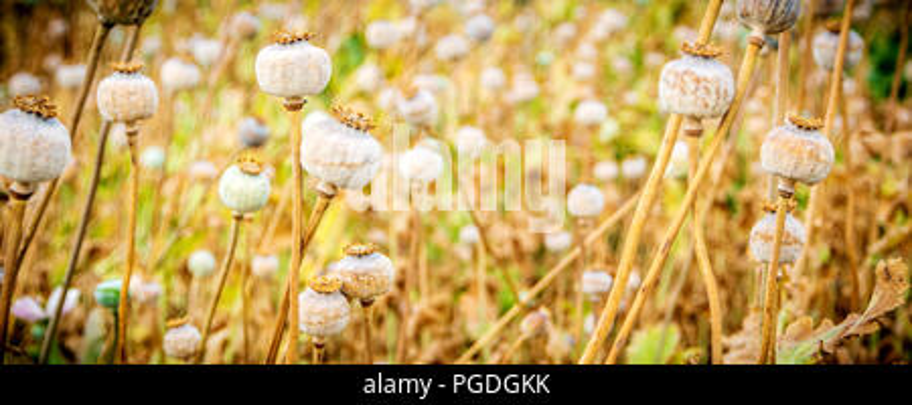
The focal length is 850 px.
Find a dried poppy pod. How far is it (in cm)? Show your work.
Pixel: (341, 150)
Edge pixels: (305, 128), (375, 173)
Size in pixels = sqrt((375 - 305)^2 + (173 - 128)^2) = 83 px
Actual size: about 4.0 cm
Depth = focal length * actual size / size in pixels = 850 * 4.0 / 83 = 41.0 cm
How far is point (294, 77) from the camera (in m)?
0.41
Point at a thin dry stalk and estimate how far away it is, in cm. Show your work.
Pixel: (86, 213)
Edge pixels: (41, 363), (138, 27)
Size in pixels = sqrt((138 - 41)^2 + (363 - 27)^2) = 350 px
Actual size: about 20.8 cm
Depth = focal length * actual size / size in pixels = 850 * 20.8 / 350 = 50.5 cm
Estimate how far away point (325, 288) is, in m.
0.44
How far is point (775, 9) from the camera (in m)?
0.41
